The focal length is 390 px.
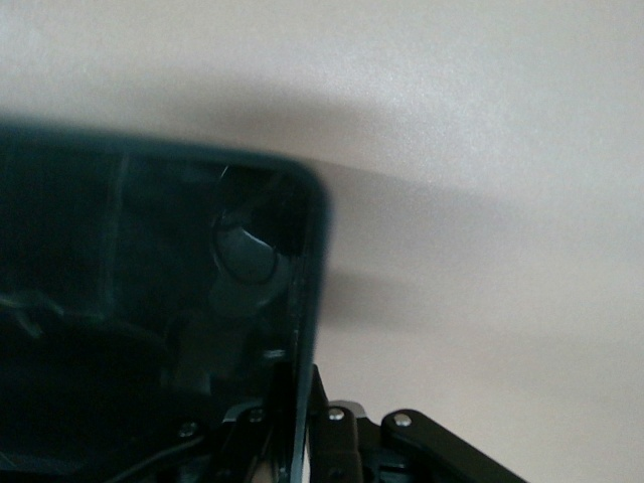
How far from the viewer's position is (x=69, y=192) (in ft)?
0.597

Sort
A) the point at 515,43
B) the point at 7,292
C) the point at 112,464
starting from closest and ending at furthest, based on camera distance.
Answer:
the point at 112,464, the point at 515,43, the point at 7,292

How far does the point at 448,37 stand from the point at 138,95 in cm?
14.5

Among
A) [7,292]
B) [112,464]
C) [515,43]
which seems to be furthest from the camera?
[7,292]

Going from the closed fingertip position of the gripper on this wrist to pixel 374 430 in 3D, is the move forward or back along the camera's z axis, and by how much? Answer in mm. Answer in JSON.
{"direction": "back", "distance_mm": 49}

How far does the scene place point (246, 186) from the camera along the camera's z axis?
0.608ft

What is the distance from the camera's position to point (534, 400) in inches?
8.77

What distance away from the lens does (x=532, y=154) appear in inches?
7.25

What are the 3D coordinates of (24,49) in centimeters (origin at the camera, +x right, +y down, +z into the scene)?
(-13.8, -8.9, 17.8)

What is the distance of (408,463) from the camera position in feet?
0.328

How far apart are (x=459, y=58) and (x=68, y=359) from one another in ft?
0.797

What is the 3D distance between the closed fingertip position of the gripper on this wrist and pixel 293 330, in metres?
0.040

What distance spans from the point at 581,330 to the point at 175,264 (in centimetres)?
21.6

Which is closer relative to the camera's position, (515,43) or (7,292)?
(515,43)

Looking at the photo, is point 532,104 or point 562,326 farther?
point 562,326

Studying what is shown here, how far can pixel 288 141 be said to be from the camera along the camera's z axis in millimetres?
186

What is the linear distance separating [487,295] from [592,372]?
3.12 inches

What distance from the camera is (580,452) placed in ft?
0.761

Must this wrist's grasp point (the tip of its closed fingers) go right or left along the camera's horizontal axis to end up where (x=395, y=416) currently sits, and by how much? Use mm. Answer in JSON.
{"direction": "right", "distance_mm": 32}

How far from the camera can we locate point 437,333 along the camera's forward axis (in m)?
0.212

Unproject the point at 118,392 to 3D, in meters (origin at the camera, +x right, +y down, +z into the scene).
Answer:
(-0.110, 0.080, 0.206)

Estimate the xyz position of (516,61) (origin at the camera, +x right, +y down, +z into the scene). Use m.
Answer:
(0.086, -0.081, 0.173)

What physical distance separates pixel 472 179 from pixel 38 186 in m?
0.206

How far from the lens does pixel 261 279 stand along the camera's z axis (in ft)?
0.637

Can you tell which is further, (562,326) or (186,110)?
(562,326)

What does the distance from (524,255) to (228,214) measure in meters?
0.150

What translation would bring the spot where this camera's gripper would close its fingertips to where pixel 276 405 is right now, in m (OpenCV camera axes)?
(-0.005, -0.007, -0.037)
